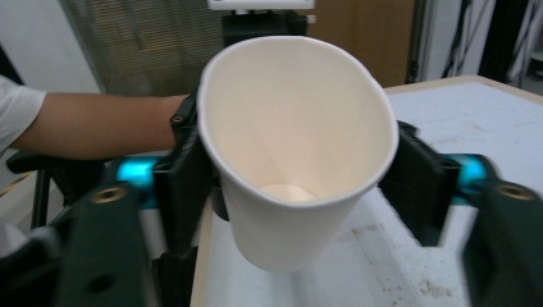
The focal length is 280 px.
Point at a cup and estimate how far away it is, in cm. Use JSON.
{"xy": [296, 122], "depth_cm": 15.7}
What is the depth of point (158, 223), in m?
0.08
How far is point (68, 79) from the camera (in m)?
1.86
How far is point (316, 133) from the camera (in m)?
0.15
